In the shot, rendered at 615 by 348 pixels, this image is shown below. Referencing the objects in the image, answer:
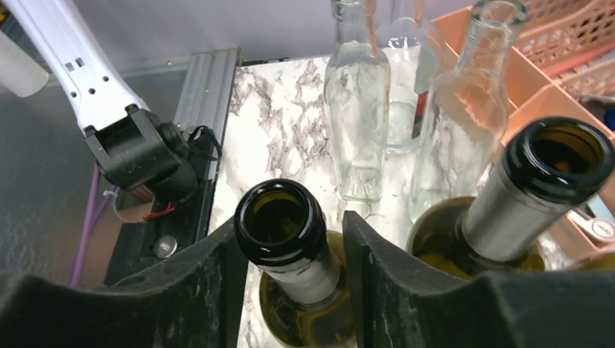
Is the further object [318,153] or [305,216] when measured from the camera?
[318,153]

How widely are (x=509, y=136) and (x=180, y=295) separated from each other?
0.439 m

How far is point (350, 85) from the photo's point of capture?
26.7cm

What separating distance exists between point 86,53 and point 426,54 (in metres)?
0.347

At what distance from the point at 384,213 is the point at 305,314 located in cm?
25.9

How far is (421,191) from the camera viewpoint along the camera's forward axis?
335 millimetres

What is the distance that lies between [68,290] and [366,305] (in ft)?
0.239

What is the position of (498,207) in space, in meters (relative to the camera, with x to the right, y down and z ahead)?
(0.071, 0.013, 0.121)

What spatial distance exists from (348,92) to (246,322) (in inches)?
10.63

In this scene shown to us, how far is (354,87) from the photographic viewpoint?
0.267 metres

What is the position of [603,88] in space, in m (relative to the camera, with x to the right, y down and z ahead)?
(0.363, -0.105, 0.395)

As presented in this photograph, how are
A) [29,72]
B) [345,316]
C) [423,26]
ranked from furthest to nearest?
[29,72] → [423,26] → [345,316]

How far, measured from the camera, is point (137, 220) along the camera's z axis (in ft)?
1.482

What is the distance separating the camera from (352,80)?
26.4 cm

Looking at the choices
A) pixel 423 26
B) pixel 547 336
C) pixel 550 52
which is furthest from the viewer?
pixel 550 52

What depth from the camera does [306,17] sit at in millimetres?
553

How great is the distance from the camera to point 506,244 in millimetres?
134

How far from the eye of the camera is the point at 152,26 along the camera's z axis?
57.4cm

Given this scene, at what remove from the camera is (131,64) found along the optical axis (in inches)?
25.09

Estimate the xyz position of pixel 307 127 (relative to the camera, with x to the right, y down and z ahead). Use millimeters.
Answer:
(0, -70, 492)

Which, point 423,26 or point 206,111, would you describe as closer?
point 423,26

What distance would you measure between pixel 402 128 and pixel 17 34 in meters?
0.780

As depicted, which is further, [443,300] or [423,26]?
[423,26]
